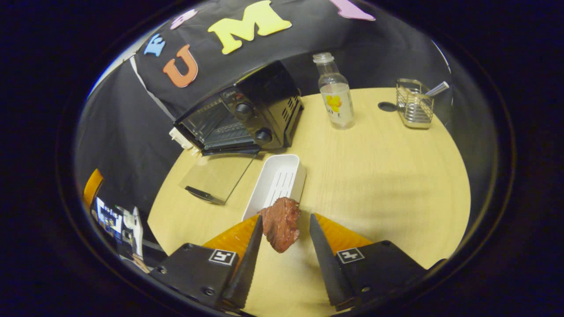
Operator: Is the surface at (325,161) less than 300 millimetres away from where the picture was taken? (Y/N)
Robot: Y
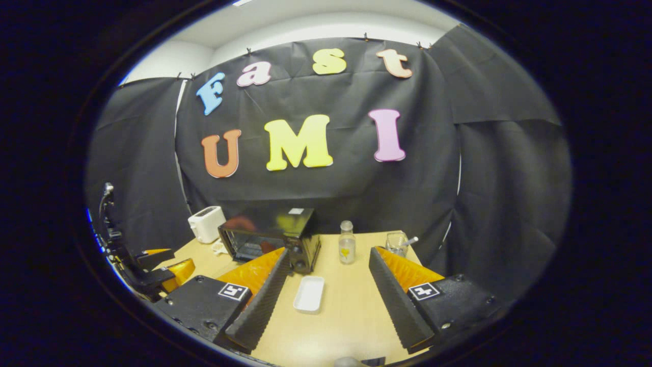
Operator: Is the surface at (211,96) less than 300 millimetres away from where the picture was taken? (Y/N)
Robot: N
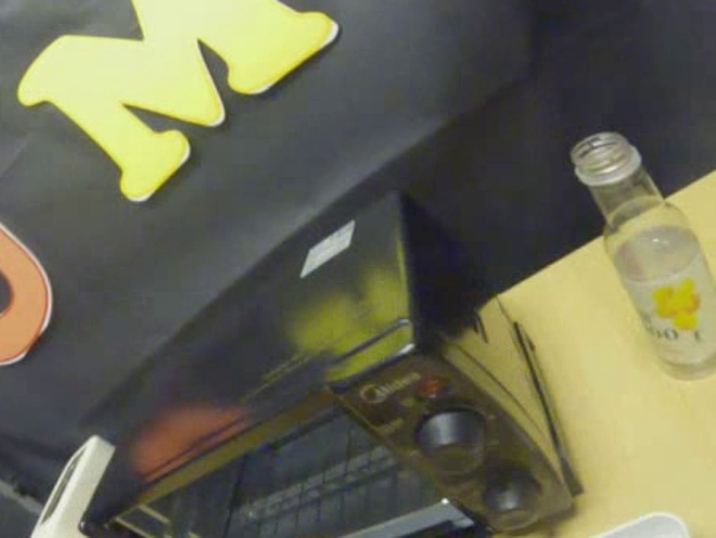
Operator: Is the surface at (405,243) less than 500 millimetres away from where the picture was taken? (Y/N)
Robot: Y
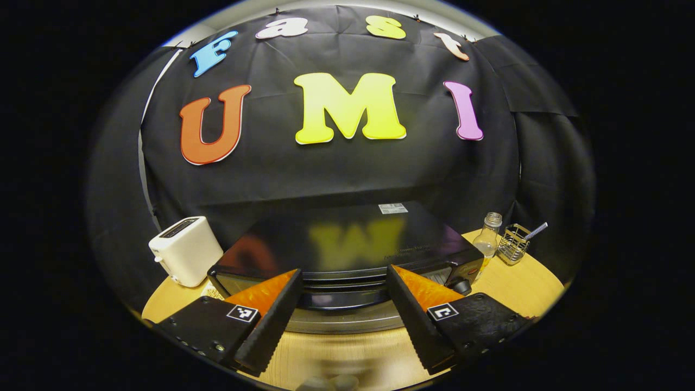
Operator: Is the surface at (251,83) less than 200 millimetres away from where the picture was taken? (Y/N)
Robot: N
